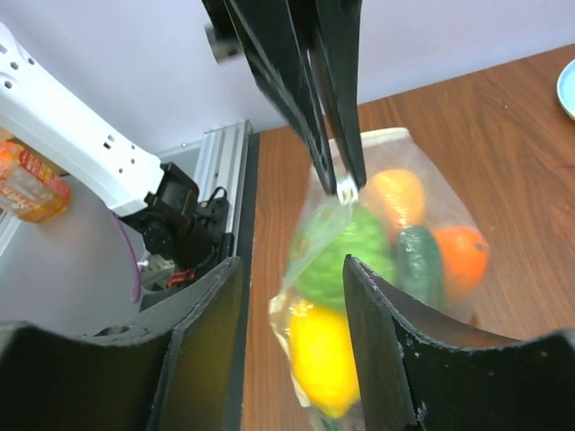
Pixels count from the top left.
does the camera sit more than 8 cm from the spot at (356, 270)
yes
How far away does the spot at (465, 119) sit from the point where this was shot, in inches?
19.9 in
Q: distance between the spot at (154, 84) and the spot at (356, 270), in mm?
617 mm
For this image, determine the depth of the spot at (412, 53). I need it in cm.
56.6 cm
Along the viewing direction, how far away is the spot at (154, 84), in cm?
61.6 cm
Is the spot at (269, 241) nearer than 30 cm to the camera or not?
no
